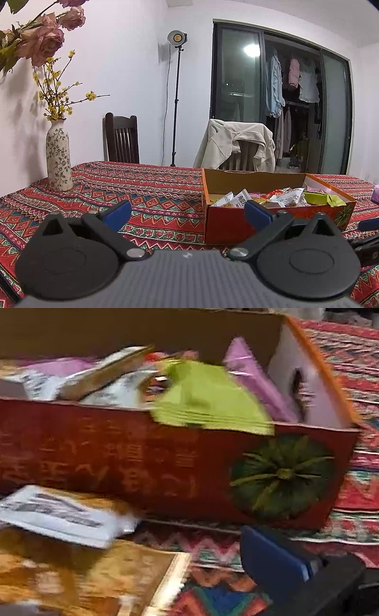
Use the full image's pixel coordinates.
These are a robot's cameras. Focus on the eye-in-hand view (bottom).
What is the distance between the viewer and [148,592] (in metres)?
0.181

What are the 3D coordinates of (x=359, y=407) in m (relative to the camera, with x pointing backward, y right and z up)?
(-0.402, 0.167, 0.049)

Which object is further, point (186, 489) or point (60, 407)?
point (186, 489)

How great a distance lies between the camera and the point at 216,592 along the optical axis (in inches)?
8.21

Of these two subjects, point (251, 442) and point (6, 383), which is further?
point (6, 383)

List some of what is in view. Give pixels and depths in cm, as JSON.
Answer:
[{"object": "green packet", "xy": [206, 403], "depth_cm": 21.2}, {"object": "golden packet", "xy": [62, 586], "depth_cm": 17.1}, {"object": "white packet", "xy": [62, 514], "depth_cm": 18.6}]

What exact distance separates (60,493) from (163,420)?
61 millimetres

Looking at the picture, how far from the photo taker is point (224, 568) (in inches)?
8.79

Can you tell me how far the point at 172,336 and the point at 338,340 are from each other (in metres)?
0.291

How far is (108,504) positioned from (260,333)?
26.5 cm

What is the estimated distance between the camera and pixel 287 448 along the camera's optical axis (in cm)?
21.8

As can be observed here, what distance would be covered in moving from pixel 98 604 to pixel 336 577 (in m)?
0.114

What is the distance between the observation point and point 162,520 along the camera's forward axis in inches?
9.73

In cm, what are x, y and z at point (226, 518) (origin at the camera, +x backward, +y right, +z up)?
(-24.8, 2.1, -3.2)

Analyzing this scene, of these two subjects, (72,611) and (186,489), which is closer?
(72,611)

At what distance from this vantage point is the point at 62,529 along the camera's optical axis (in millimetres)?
177

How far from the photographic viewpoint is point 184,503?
9.55 inches

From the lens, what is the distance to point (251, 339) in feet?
1.344
